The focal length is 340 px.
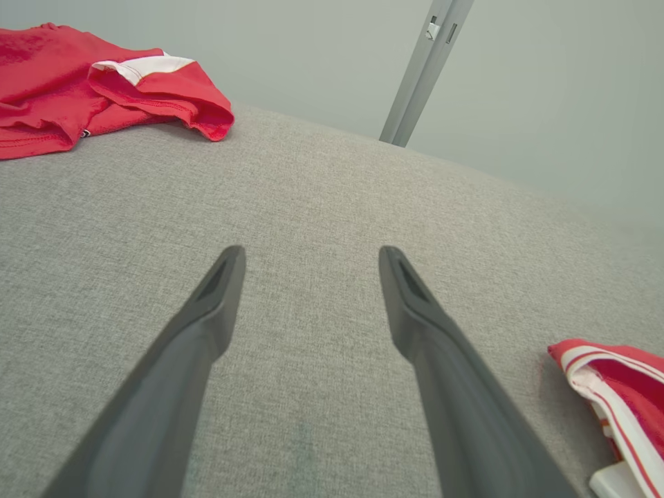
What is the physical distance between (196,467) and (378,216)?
0.693 ft

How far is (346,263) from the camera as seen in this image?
0.23m

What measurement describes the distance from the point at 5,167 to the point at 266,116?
257mm

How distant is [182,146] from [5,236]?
0.485 feet

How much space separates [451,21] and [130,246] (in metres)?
0.70

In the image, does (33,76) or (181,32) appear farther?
(181,32)

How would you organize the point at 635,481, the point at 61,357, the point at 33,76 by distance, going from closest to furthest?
1. the point at 61,357
2. the point at 635,481
3. the point at 33,76

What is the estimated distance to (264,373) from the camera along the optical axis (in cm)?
16.5

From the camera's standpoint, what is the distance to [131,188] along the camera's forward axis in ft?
0.73

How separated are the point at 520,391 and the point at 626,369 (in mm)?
54

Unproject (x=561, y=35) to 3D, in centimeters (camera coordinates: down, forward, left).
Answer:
(-40.5, 64.4, -43.5)

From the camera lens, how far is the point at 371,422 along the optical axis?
16.6 centimetres

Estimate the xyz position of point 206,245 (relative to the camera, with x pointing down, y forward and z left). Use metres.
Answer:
(-0.002, 0.206, 0.079)

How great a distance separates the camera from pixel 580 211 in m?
0.44

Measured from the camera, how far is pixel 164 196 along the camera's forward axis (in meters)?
0.23

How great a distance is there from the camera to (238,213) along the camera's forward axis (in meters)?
0.24

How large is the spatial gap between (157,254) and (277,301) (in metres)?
0.08

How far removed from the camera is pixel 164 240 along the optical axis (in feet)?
0.66

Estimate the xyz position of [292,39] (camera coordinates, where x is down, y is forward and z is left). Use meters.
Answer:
(-0.408, 0.630, 0.076)

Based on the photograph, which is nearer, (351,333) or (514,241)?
(351,333)

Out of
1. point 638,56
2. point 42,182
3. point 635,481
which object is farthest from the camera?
point 638,56

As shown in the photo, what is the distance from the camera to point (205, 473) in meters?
0.13
